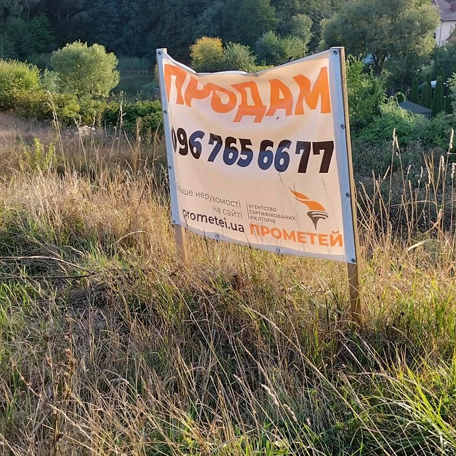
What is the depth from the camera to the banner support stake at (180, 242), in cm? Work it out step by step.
Edges: (177, 224), (183, 262)
Physical size across the view ≈ 25.6 cm
Size in pixels = sqrt((183 - 177)^2 + (262 - 224)^2) = 38 px
Focal length ≈ 560 px
Distance = focal length * physical size / size in pixels = 560 * 25.6 / 38 = 377.3 cm
